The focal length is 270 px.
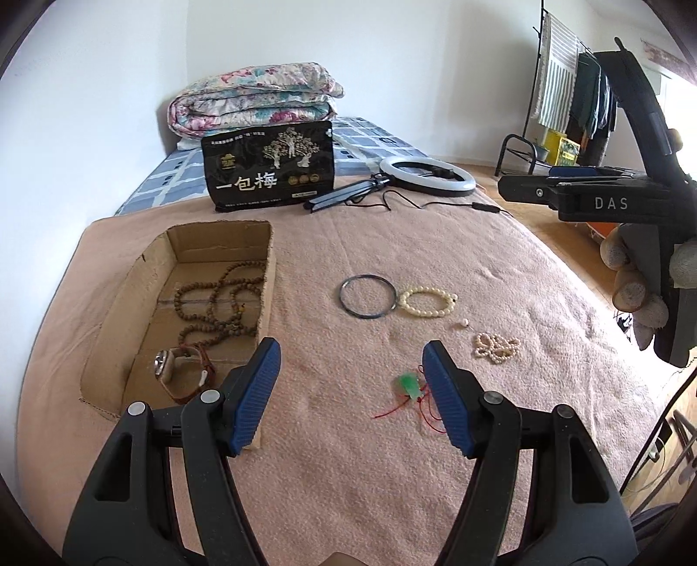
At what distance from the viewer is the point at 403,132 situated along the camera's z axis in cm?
160.7

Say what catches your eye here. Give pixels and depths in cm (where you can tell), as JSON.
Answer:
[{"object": "folded tripod", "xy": [348, 193], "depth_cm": 49.1}, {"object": "long brown wooden bead strand", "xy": [218, 301]}]

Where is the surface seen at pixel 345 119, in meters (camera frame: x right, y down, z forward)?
(-0.021, -0.875, 1.338)

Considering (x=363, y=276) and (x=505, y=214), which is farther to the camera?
(x=505, y=214)

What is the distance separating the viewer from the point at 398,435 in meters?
0.20

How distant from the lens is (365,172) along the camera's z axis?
0.65 meters

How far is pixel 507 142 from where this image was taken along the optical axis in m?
1.65

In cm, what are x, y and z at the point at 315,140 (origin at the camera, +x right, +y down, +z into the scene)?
(-5.9, -23.4, 42.6)

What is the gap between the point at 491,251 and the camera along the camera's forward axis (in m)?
0.41

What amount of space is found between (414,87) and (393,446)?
1855 mm

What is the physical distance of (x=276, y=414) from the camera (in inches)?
8.07

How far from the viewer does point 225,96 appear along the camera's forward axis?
801mm

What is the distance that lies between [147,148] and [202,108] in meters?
0.27

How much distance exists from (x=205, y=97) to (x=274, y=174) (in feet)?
2.44

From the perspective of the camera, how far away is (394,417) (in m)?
0.21

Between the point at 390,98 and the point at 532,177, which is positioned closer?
the point at 532,177

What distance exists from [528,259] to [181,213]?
656 mm

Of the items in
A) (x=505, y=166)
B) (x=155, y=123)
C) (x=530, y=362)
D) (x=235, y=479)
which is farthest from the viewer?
(x=505, y=166)
